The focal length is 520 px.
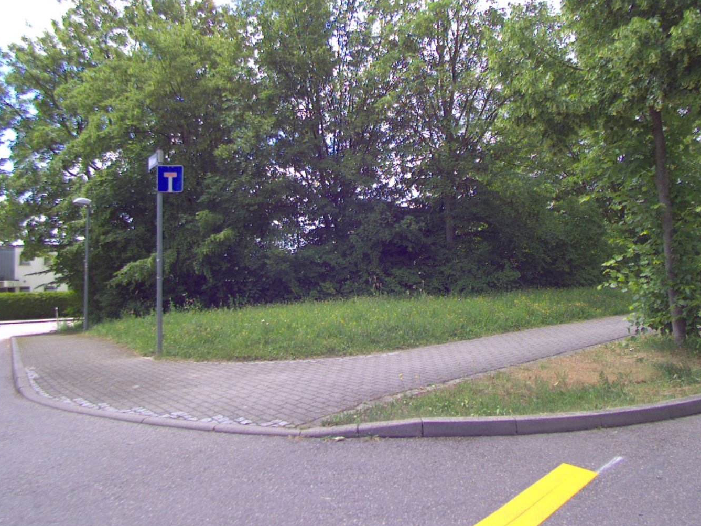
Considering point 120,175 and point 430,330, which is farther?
point 120,175

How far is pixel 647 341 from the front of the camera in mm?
7864

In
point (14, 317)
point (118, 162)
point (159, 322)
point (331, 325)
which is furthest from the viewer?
point (14, 317)

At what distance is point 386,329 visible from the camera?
8.51 meters

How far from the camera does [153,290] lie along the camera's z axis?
16.8 m

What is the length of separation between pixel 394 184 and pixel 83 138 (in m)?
12.5

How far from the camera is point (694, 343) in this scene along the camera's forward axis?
7099mm

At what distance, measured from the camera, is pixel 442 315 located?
30.0 feet

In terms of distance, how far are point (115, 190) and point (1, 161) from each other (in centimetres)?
900

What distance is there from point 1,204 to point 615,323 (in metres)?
23.3

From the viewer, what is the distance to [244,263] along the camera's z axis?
17.4 meters

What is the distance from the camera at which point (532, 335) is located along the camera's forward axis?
8824 millimetres

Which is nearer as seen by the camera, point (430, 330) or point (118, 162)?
point (430, 330)

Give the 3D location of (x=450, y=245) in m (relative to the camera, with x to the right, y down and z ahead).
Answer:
(3.40, -0.60, 17.92)

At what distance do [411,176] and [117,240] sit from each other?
40.4ft

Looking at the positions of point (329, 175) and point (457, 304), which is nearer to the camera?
point (457, 304)

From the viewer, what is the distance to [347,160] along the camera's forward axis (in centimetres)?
1602

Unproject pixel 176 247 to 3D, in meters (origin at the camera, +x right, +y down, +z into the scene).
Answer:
(-5.29, -0.47, 15.68)

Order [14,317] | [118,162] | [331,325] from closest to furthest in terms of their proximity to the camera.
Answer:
[331,325], [118,162], [14,317]

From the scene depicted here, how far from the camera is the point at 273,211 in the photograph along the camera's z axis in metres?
17.1

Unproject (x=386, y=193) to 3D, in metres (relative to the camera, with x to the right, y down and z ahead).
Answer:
(1.31, -2.49, 19.20)

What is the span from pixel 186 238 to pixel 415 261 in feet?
24.4

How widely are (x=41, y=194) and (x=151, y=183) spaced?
8.55 meters
